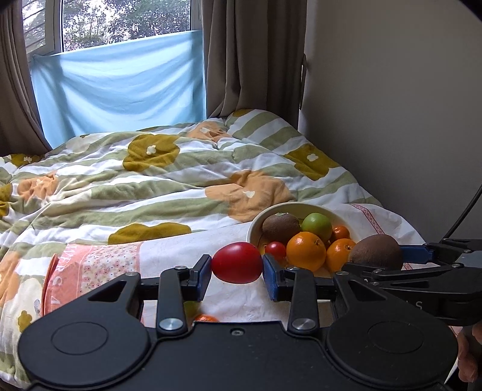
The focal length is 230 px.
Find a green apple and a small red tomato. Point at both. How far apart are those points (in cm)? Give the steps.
Green apple: pixel (315, 223), depth: about 34.2 cm
Small red tomato: pixel (238, 262), depth: about 13.9 cm
Offset across the image: about 12.4 cm
Depth offset = 34.2 - 13.9 = 20.3 cm
Total distance = sqrt(offset across the image^2 + depth offset^2) = sqrt(12.4^2 + 20.3^2) = 23.8 cm
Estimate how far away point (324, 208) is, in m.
0.40
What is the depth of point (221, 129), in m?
1.15
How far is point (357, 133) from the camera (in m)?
0.96
